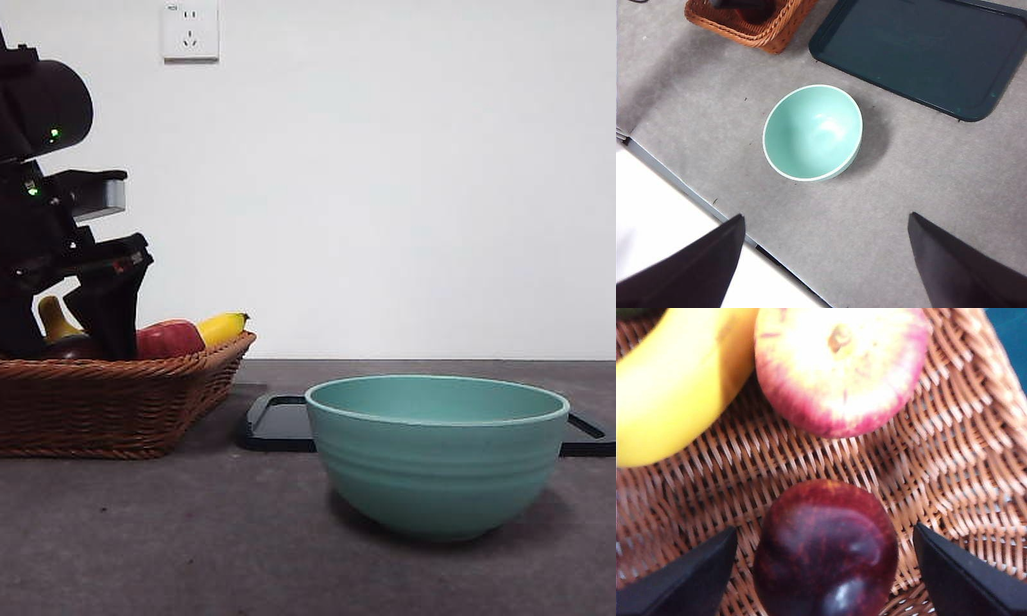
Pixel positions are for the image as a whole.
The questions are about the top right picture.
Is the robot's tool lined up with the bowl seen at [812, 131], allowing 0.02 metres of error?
No
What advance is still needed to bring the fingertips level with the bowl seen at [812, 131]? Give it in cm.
26.7
